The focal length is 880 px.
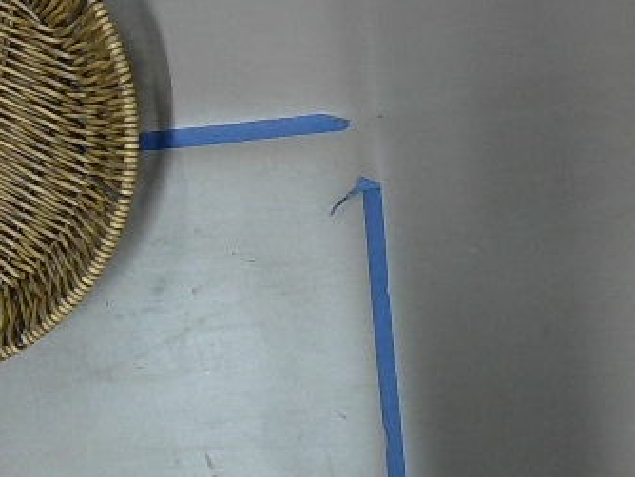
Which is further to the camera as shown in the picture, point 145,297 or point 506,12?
point 145,297

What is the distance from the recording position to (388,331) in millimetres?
474

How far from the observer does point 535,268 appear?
18.30 inches

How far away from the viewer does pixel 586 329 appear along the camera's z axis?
1.531 ft

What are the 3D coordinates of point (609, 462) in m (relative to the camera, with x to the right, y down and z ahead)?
(0.160, 0.123, 0.474)

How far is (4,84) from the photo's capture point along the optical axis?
466mm

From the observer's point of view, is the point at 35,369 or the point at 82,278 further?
the point at 35,369

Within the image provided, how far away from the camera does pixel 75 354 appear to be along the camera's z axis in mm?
487

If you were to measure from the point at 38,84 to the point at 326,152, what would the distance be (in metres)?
0.15

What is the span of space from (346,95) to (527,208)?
112 mm

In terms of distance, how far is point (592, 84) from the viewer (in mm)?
452

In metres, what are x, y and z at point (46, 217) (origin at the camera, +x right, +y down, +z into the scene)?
(-0.144, -0.011, 0.473)

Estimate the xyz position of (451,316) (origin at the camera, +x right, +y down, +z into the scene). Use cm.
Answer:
(7.2, 4.2, 47.1)

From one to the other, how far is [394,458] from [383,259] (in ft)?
0.37

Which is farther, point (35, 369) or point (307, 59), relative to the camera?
point (35, 369)

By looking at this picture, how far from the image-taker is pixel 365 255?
47.0 centimetres

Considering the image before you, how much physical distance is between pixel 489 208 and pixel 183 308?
17.3 centimetres

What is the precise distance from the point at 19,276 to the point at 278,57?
7.14 inches

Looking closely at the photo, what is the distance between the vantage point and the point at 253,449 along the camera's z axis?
487mm

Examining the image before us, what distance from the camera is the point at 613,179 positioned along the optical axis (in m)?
0.46

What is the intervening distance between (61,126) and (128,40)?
0.186 ft
